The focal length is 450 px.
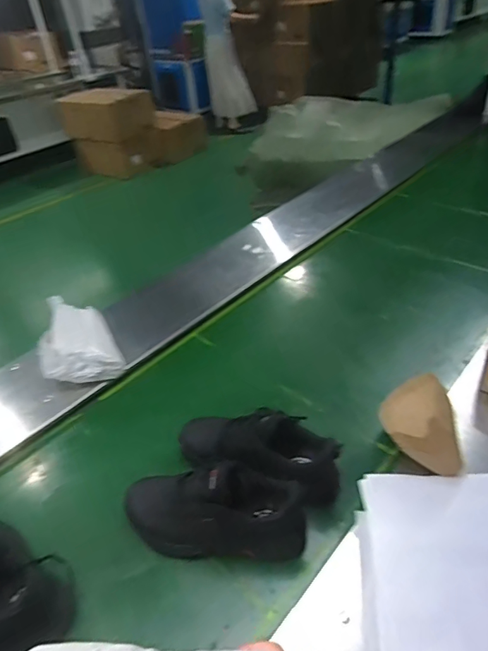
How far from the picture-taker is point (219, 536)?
64.1cm

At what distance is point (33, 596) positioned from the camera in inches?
22.69

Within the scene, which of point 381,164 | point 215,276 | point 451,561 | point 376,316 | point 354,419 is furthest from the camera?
point 381,164

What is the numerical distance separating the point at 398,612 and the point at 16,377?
0.922 m

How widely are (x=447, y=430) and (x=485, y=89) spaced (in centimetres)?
204.5

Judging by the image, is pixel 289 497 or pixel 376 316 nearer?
pixel 289 497

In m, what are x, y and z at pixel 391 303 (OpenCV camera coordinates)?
(0.339, -0.050, 1.025)

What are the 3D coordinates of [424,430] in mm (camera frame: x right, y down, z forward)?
(273, 159, 675)

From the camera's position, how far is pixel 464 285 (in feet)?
4.066

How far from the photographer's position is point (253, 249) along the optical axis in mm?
1228

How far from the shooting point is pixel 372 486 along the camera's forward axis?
2.263 ft

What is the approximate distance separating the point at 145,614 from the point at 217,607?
0.104 meters

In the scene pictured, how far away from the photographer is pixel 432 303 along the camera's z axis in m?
1.111

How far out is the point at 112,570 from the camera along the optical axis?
685mm

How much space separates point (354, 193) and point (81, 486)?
1166mm

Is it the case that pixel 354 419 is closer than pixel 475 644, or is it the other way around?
pixel 475 644

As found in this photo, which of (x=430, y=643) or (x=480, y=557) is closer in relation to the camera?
(x=430, y=643)

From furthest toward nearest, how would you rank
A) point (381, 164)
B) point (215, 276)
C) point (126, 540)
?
point (381, 164)
point (215, 276)
point (126, 540)

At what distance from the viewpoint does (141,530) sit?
698 millimetres

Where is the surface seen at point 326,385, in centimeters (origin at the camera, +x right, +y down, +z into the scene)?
(16.5, 12.1, 89.0)

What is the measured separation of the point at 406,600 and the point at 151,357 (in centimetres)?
71.2

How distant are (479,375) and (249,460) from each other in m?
0.461

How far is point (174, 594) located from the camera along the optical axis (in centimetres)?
64.3
